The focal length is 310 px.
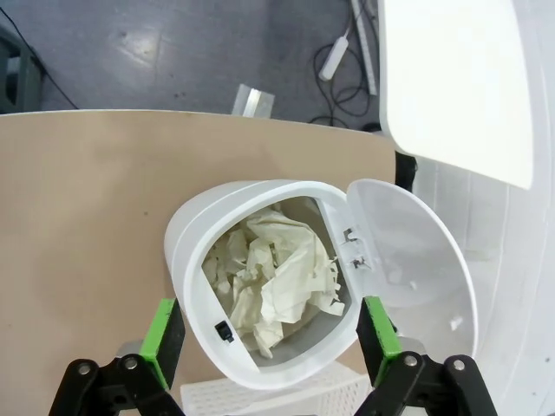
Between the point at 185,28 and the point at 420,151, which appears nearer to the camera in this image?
the point at 420,151

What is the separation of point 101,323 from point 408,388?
0.942ft

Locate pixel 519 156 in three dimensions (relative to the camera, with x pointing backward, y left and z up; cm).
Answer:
(-58.5, -57.5, 14.1)

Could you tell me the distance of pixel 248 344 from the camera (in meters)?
0.207

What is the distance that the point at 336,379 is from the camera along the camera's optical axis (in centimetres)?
31.3

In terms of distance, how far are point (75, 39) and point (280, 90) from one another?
0.867m

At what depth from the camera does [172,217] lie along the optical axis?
28.4cm

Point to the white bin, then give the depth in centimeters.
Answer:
(187, 251), 17.0 centimeters

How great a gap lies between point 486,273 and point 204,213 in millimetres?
1331

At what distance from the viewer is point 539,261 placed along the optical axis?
35.31 inches

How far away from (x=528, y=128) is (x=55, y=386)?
3.426ft

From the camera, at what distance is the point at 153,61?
102.0 cm

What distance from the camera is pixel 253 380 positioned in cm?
18.6

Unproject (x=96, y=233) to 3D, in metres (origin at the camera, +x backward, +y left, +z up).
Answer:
(-0.256, 0.166, -0.016)

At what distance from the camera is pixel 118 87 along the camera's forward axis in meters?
0.976

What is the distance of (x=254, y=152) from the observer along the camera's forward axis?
0.313 m

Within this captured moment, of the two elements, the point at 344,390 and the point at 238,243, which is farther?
the point at 344,390

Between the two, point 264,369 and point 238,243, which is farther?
point 238,243
